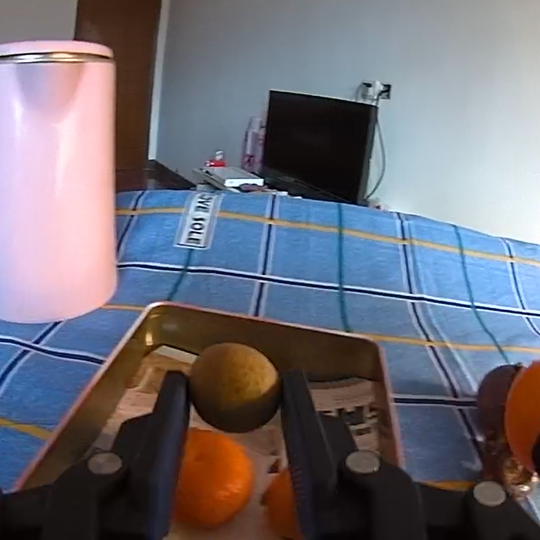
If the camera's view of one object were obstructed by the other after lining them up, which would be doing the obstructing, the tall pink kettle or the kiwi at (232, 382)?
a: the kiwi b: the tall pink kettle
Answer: a
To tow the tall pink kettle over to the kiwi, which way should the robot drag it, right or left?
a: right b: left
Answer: a
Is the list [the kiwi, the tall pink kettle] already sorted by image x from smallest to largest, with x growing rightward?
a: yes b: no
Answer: b
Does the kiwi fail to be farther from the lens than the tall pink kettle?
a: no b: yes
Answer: b
